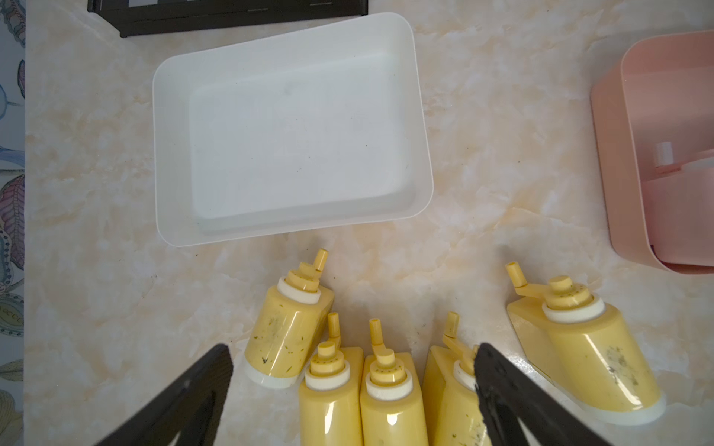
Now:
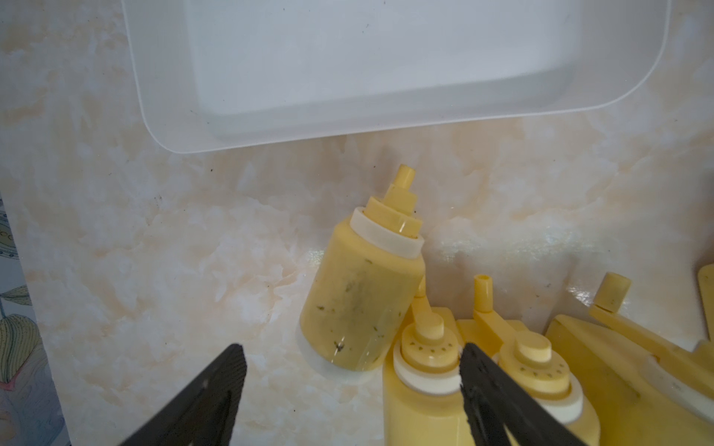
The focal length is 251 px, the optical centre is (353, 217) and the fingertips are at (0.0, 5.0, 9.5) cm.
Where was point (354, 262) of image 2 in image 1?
[274, 306]
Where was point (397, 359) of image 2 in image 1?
[306, 374]
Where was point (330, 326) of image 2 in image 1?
[260, 347]
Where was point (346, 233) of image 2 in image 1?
[272, 291]
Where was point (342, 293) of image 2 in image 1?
[267, 326]
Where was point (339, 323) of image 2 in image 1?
[265, 345]
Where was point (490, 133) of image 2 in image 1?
[375, 226]
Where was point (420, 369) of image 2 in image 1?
[318, 375]
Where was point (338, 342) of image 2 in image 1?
[264, 357]
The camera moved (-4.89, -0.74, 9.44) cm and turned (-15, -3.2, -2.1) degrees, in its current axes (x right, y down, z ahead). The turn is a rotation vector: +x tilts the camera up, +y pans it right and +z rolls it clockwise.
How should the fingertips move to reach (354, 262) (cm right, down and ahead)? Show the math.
Same point in image 1: (274, 306)
Lens distortion: small
Corrected for the turn = (274, 306) rotated by (15, 3.2, 2.1) degrees = (291, 234)
Disparity in x = 291 − 354 = -63 px
Pixels from centre = 291 − 353 = -62 px
Depth = (focal length × move right − pixels from centre × move ahead) / disparity = (251 × (-4.89) − (-62) × 9.44) / (-63) = (-1227.39 − (-585.28)) / (-63) = -642.11 / (-63) = 10.2 cm
Right of the camera = (x − centre x) × depth / focal length = (354 − 353) × 10.2 / 251 = 0.0 cm
Down from the camera = (y − centre y) × depth / focal length = (262 − 217) × 10.2 / 251 = 1.8 cm
Offset = (right, down, depth) − fingertips = (0.0, 1.8, 10.2) − (0.0, 5.0, 9.5) = (0.0, -3.2, 0.7) cm
Between the fingers? no
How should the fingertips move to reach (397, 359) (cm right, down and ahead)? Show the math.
Same point in image 1: (306, 374)
Lens distortion: small
Corrected for the turn = (306, 374) rotated by (15, 3.2, 2.1) degrees = (321, 292)
Disparity in x = 321 − 397 = -76 px
Pixels from centre = 321 − 353 = -32 px
Depth = (focal length × move right − pixels from centre × move ahead) / disparity = (251 × (-4.89) − (-32) × 9.44) / (-76) = (-1227.39 − (-302.08)) / (-76) = -925.31 / (-76) = 12.2 cm
Right of the camera ≈ 2.1 cm
Down from the camera ≈ 6.5 cm
Offset = (right, down, depth) − fingertips = (2.1, 6.5, 12.2) − (0.0, 5.0, 9.5) = (2.1, 1.5, 2.7) cm
Between the fingers? no
